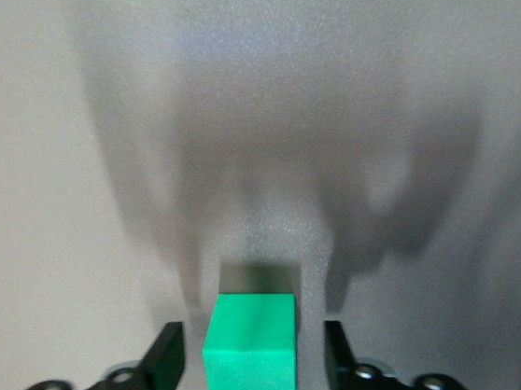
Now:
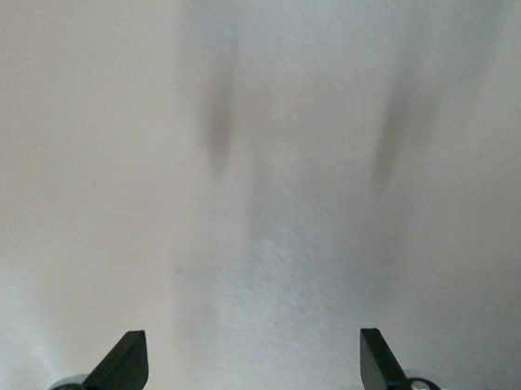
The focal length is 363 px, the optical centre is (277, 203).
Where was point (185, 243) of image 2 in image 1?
out of view
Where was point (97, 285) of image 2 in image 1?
out of view
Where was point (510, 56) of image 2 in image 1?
out of view
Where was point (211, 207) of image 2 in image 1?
out of view
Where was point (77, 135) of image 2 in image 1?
out of view
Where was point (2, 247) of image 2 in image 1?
out of view
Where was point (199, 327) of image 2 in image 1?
out of view
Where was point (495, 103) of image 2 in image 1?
out of view
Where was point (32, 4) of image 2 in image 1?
out of view
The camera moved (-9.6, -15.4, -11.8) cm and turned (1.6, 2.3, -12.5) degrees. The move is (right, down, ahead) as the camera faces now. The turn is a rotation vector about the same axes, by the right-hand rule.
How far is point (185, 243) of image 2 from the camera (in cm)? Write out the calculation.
Same point in image 1: out of view, so can't triangulate
Depth by eye ≈ 23.3 cm
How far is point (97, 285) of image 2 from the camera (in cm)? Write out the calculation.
Same point in image 1: out of view, so can't triangulate
Depth by eye ≈ 25.2 cm
